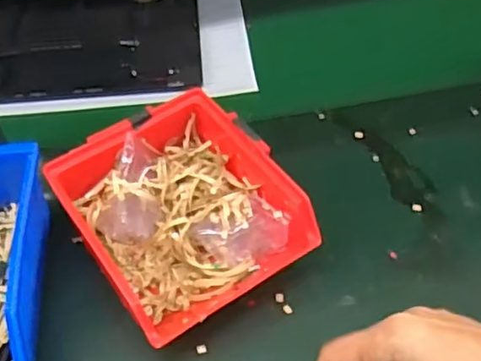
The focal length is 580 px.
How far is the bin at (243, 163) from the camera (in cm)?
37.0
